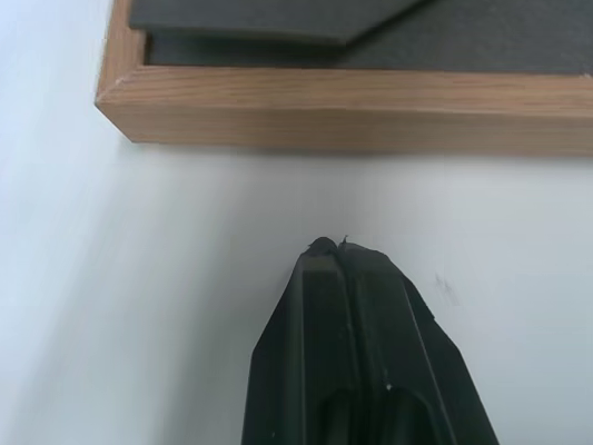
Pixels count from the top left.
Prompt: distance the spot at (557,39) and the spot at (185,348)
Answer in millimetres. Answer in JSON.
Response: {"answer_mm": 103}

Prompt: What's the camera depth reading for the spot at (462,144)? Answer in millimetres. Answer in JSON.
Response: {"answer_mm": 96}

Prompt: I'm checking: the spot at (223,247) further than 200mm from the camera? Answer in JSON.
Response: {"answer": false}

